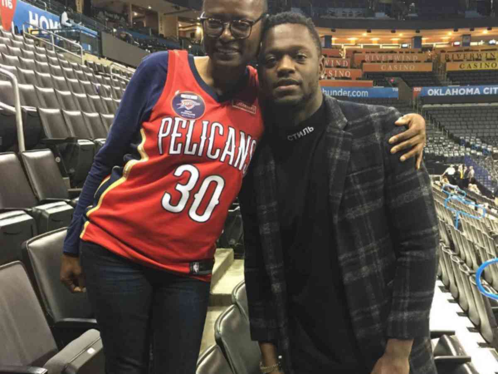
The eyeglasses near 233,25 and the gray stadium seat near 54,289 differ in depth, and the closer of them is the eyeglasses.
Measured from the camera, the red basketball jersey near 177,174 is 6 ft away.
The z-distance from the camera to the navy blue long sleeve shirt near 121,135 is 6 ft.
